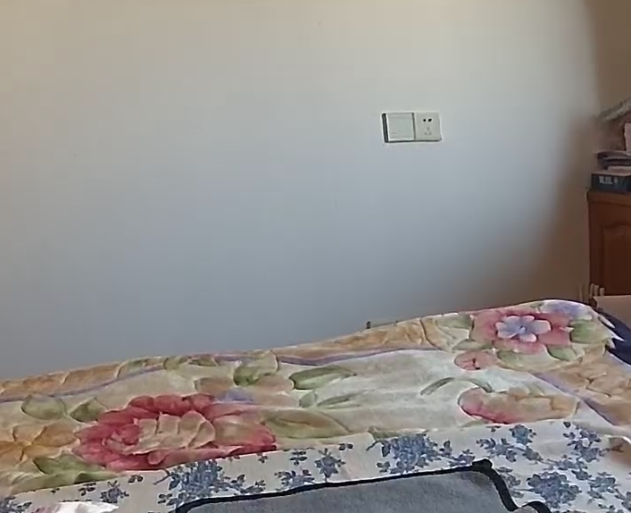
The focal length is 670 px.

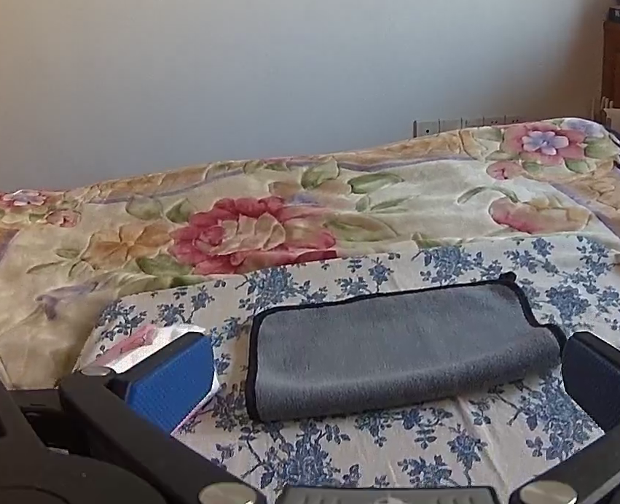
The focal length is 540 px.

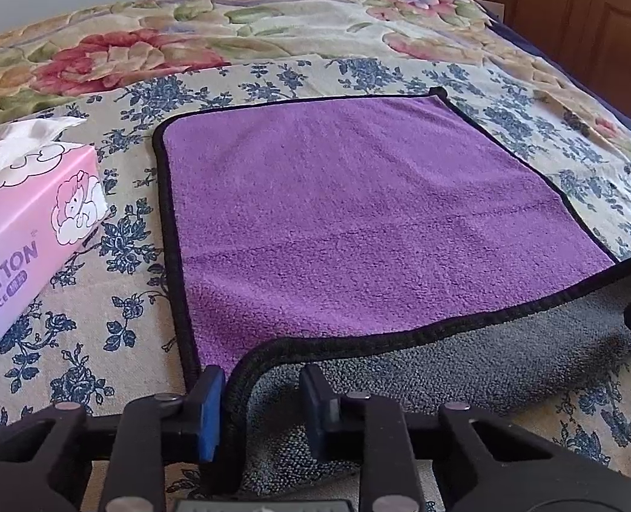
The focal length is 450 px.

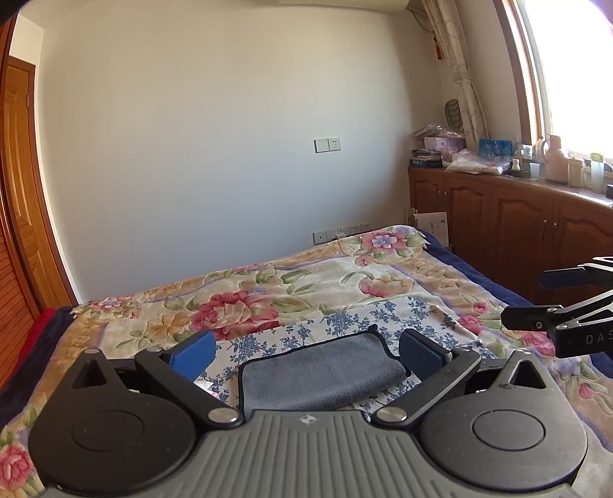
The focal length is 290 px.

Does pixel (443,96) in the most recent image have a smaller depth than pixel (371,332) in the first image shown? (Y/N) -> N
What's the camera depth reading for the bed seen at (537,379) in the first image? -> 3.1 feet
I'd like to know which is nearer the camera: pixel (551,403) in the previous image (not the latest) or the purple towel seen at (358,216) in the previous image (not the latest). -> pixel (551,403) in the previous image (not the latest)
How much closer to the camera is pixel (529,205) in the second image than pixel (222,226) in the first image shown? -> 3.2 feet
